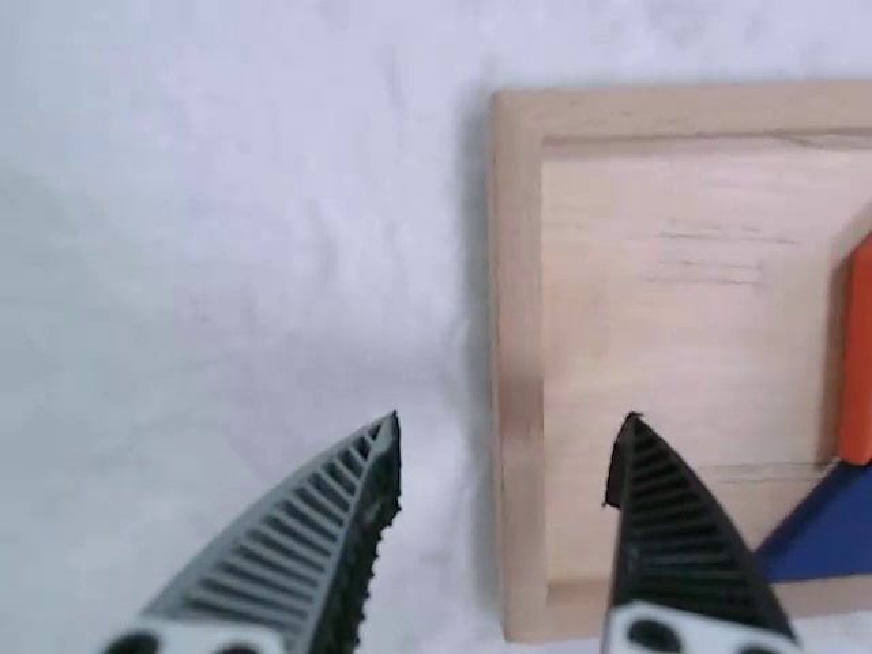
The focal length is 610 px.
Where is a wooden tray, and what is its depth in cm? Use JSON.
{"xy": [676, 228], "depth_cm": 14.1}
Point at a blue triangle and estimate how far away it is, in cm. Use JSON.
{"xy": [822, 541], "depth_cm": 14.6}
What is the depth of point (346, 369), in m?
0.140
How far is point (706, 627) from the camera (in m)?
0.076
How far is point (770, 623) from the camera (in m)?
0.077
